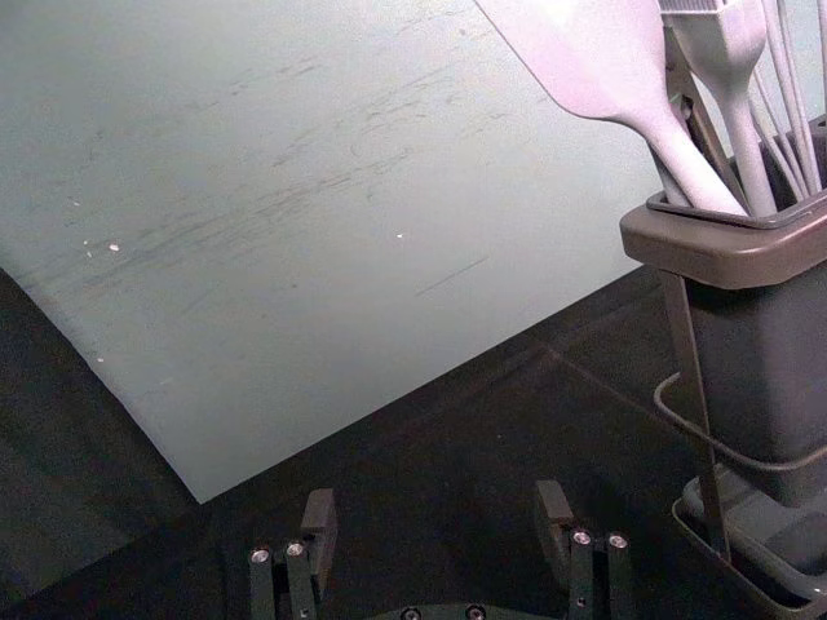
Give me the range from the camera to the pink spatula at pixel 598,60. That's 5.8 in.
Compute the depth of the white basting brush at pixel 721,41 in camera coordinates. About 5.6 in.
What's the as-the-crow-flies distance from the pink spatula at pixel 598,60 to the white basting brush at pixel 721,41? ~1.3 in
